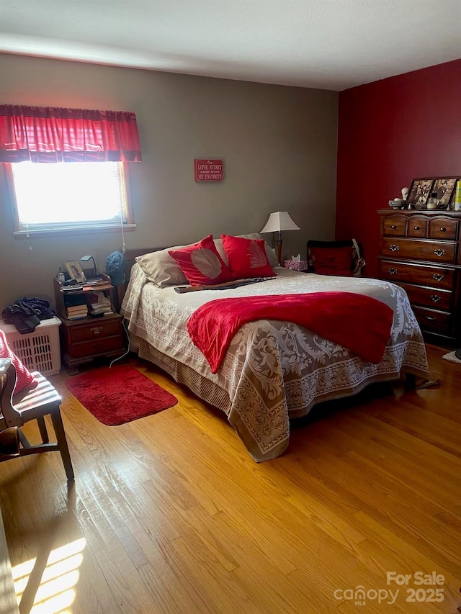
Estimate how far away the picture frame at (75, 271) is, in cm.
368.6
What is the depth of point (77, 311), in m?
3.52
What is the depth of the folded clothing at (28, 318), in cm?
336.5
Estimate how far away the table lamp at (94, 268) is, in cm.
375.5
